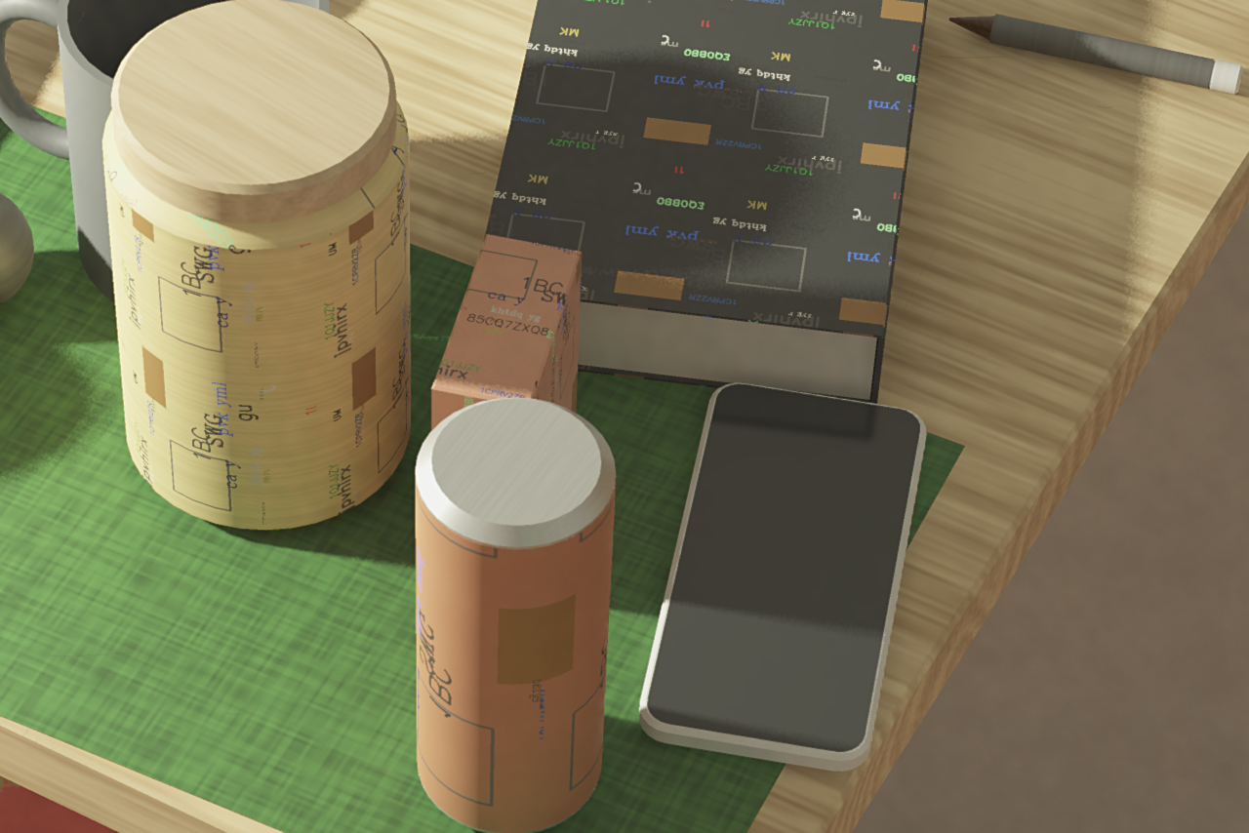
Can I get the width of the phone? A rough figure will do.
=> 3 inches
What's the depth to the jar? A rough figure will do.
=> 45 inches
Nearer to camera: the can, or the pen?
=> the can
